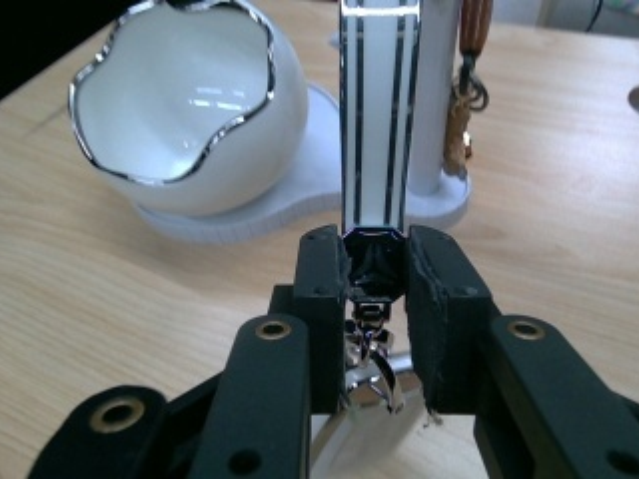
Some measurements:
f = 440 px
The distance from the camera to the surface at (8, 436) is 0.226 metres.
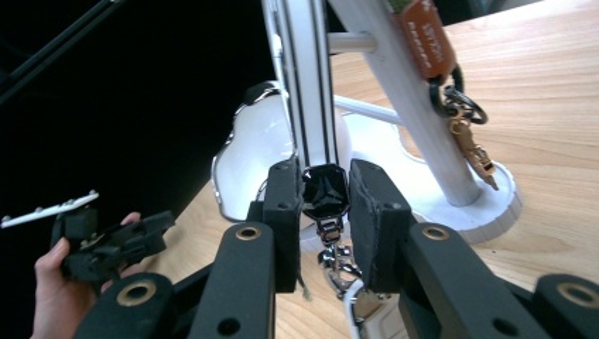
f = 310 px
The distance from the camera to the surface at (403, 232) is 0.075 metres.
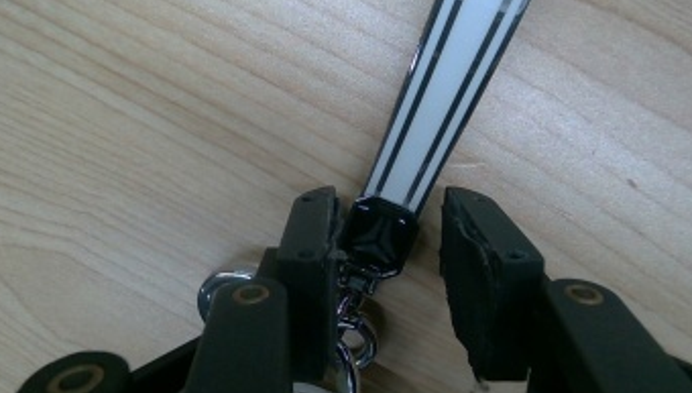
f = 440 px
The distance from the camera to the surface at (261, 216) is 0.113 metres.
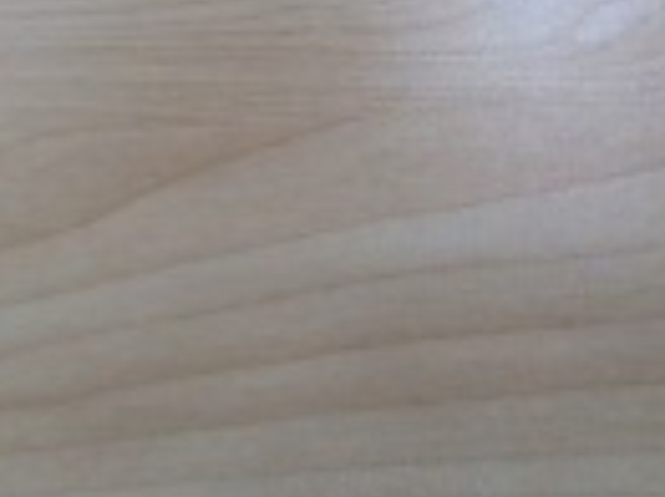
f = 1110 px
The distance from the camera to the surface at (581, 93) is 0.172 metres.
